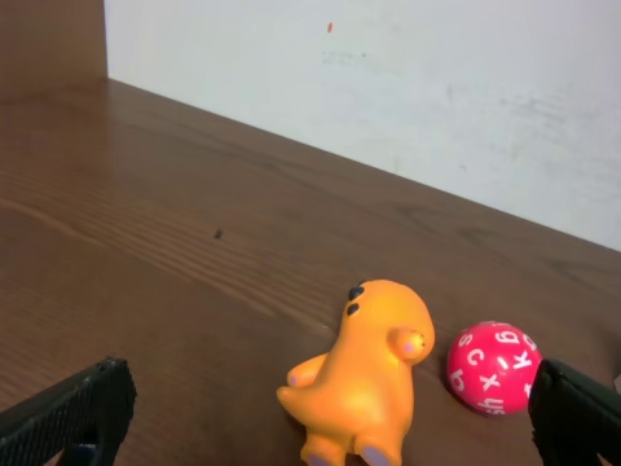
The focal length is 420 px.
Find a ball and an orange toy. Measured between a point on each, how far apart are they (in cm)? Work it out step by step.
Ball: at (496, 357), depth ≈ 28.2 cm
Orange toy: at (349, 394), depth ≈ 22.1 cm
Difference across the image ≈ 10.2 cm
Depth difference = 28.2 − 22.1 = 6.1 cm
Straight-line distance = √(difference across the image² + depth difference²) = √(10.2² + 6.1²) = 11.9 cm
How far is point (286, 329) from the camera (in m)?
0.33
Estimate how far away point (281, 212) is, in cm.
46.8
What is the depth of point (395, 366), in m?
0.24
